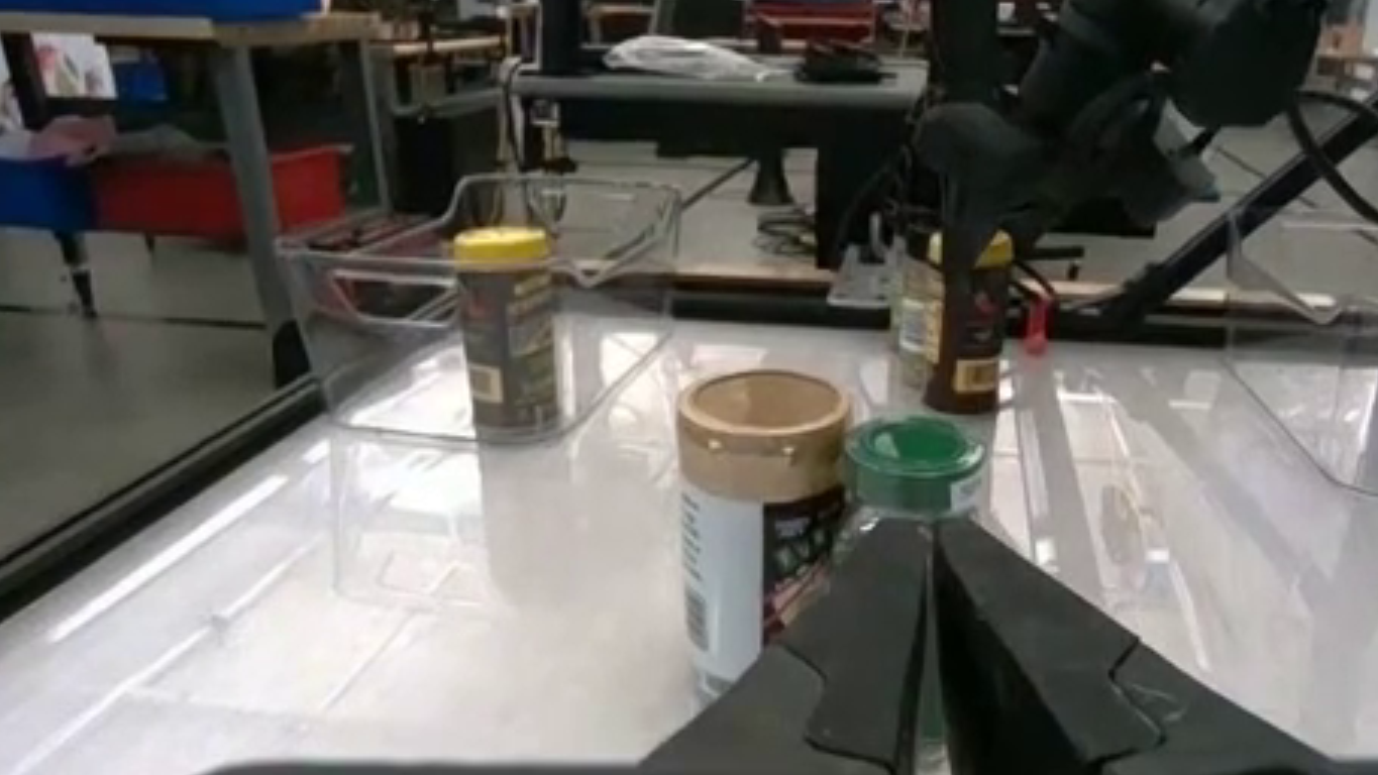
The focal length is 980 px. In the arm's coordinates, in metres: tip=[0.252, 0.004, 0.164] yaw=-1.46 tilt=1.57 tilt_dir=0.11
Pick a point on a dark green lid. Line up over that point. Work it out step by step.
Dark green lid: pixel (913, 458)
Where the gripper would land: below the image
Offset right in the image: about 0.014 m
Offset up in the image: about 0.170 m
Image right, in the arm's axes = (cos(yaw), sin(yaw)) = (cos(-1.46), sin(-1.46)) = (0.111, -0.994)
Image up, in the arm's axes = (-sin(yaw), cos(yaw)) = (0.994, 0.111)
Move = offset right * image right + offset up * image up = 0.014 * (0.111, -0.994) + 0.170 * (0.994, 0.111) = (0.171, 0.005) m
New position = tip + move = (0.252, 0.004) + (0.171, 0.005) = (0.423, 0.009) m
Distance to move = sqrt(0.171^2 + 0.005^2) = 0.171 m
Lined up to begin with (within 0.02 m)? 0.171 >= 0.02, so no
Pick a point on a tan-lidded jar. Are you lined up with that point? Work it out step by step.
Tan-lidded jar: pixel (758, 419)
Where the gripper would land: below the image
Offset right in the image: about -0.035 m
Offset up in the image: about 0.200 m
Image right, in the arm's axes = (cos(yaw), sin(yaw)) = (cos(-1.46), sin(-1.46)) = (0.111, -0.994)
Image up, in the arm's axes = (-sin(yaw), cos(yaw)) = (0.994, 0.111)
Move = offset right * image right + offset up * image up = -0.035 * (0.111, -0.994) + 0.200 * (0.994, 0.111) = (0.195, 0.057) m
New position = tip + move = (0.252, 0.004) + (0.195, 0.057) = (0.447, 0.061) m
Distance to move = sqrt(0.195^2 + 0.057^2) = 0.203 m
Lined up (within 0.02 m)? 0.203 >= 0.02, so no
